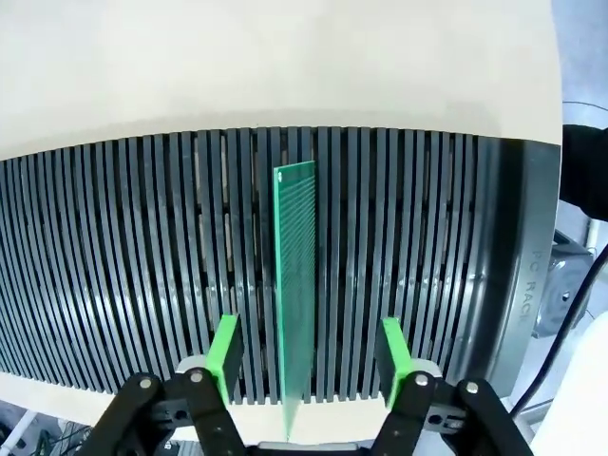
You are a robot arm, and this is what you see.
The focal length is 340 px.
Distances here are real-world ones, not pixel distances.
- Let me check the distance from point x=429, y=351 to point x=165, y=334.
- 0.18 meters.
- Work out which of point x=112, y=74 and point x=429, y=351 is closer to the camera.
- Point x=112, y=74.
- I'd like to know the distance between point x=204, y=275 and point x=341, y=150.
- 0.11 meters.
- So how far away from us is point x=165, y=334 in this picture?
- 0.20 meters.
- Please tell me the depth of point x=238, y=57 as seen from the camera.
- 0.18 meters.
